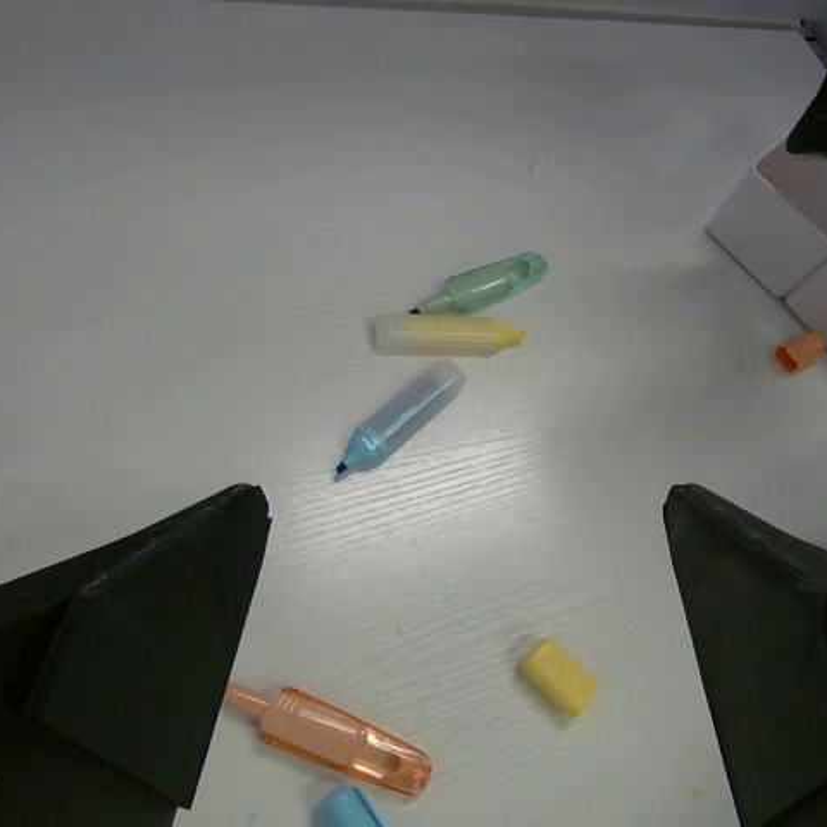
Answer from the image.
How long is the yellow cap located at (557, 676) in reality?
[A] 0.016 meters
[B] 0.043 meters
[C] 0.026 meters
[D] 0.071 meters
B
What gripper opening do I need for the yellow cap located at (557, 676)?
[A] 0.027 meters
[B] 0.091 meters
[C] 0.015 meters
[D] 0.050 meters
A
